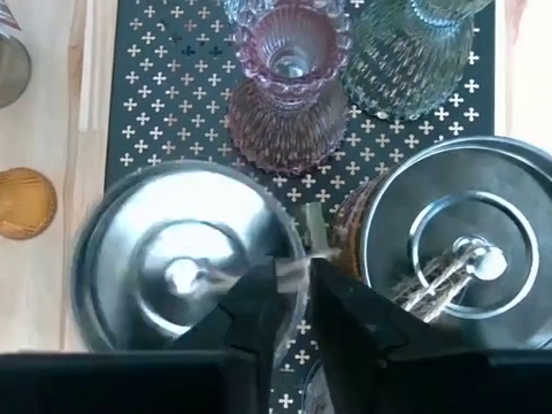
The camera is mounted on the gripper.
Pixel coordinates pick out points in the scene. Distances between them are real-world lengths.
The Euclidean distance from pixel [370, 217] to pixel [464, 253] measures 3 cm.
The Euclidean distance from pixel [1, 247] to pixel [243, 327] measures 38 cm.
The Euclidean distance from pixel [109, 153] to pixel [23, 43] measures 25 cm.
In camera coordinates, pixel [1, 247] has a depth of 34 cm.
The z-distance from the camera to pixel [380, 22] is 18 cm.
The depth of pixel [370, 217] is 12 cm.
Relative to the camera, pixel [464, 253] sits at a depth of 12 cm.
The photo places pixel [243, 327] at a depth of 6 cm.
